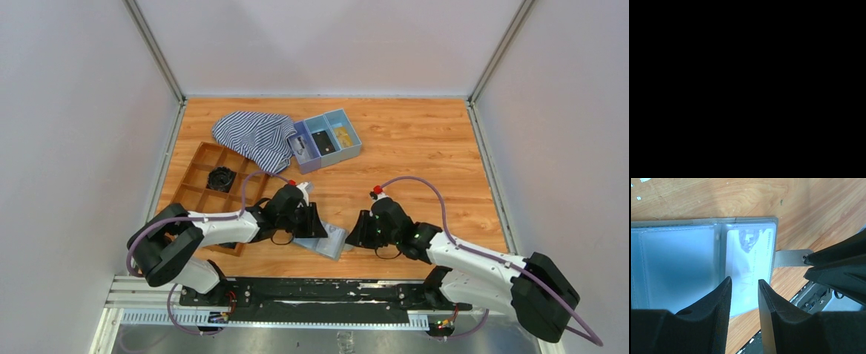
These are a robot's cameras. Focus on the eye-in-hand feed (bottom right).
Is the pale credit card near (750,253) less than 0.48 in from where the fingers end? nope
